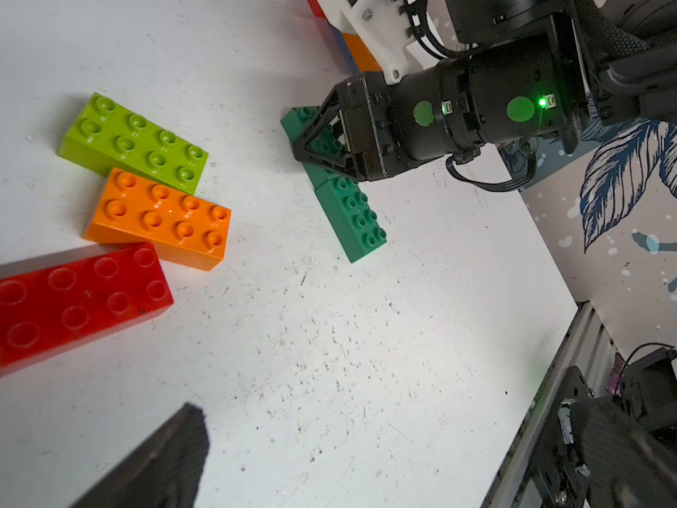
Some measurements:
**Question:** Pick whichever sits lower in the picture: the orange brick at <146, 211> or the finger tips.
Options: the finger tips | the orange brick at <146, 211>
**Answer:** the finger tips

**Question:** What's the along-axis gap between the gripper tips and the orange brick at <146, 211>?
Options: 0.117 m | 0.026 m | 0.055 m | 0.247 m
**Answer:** 0.117 m

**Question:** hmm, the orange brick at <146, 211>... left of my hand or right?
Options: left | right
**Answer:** left

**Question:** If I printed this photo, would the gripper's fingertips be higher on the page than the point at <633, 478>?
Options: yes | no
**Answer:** yes

